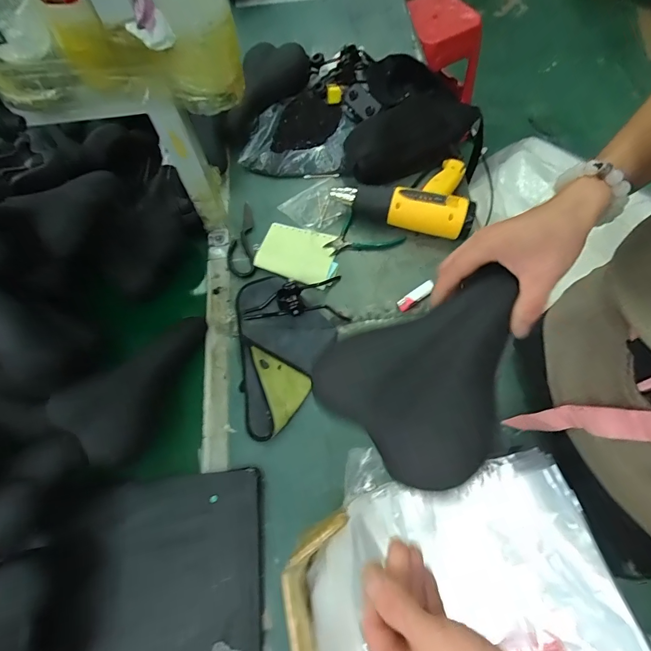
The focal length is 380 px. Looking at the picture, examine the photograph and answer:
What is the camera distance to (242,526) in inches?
20.90

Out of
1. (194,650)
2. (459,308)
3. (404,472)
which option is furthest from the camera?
(194,650)

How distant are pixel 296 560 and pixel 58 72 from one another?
1.866 feet

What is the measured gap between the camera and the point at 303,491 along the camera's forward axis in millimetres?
563

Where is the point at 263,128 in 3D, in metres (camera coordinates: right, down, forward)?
(-0.138, -0.437, 0.842)

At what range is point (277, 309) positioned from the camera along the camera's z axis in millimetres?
655

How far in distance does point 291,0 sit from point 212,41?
3.271ft

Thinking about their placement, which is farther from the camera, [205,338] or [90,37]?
[205,338]

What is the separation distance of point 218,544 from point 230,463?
0.107 metres

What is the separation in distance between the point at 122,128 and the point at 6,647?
2.519ft

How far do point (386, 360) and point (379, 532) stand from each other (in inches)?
9.23

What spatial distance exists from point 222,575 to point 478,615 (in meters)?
0.316

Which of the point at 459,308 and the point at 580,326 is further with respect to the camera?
the point at 580,326

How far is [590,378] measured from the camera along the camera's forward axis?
0.413 meters

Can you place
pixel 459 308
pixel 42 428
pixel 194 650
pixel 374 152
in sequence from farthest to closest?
pixel 374 152
pixel 42 428
pixel 194 650
pixel 459 308

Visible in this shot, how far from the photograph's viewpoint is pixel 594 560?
1.320 feet

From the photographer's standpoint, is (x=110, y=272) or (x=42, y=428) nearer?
(x=42, y=428)

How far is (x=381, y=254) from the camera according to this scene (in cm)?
72.3

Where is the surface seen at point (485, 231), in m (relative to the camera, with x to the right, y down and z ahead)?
(0.146, -0.086, 0.349)

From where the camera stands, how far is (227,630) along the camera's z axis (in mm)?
484

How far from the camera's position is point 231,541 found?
20.60 inches

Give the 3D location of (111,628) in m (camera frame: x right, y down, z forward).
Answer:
(-0.274, 0.389, 0.489)

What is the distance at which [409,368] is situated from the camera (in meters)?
0.315
